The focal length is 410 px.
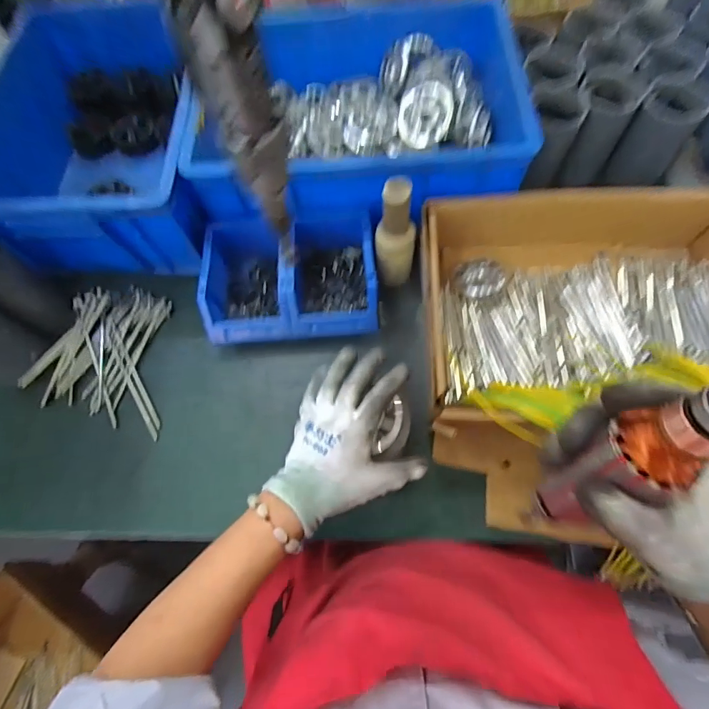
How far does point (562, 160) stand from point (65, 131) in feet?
2.48

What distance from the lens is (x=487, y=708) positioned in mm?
202

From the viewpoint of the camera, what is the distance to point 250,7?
0.19 metres

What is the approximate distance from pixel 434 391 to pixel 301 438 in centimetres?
13.8

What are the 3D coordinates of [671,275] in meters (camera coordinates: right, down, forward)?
(0.388, -0.097, 0.502)

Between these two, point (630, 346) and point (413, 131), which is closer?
point (630, 346)

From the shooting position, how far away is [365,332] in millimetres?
510

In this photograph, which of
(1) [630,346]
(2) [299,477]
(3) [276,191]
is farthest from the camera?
(1) [630,346]

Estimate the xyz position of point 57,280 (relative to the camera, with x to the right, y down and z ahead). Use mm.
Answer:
(-402, -100, 555)

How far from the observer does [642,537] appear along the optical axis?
0.22 metres

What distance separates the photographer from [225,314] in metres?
0.56

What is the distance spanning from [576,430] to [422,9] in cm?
77.2

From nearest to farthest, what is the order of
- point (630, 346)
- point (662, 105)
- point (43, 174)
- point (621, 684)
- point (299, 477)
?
point (621, 684), point (299, 477), point (630, 346), point (662, 105), point (43, 174)

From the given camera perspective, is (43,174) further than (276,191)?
Yes

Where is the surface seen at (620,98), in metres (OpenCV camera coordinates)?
(0.347, -0.334, 0.535)

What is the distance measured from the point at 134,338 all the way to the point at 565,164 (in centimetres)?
62.7

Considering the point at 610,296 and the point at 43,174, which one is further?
the point at 43,174

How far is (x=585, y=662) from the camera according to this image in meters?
0.22

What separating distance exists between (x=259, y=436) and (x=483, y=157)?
1.364 feet

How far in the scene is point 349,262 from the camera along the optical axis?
22.63 inches

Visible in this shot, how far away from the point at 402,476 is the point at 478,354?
186 millimetres

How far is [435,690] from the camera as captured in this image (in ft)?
0.69

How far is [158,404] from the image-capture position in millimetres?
511
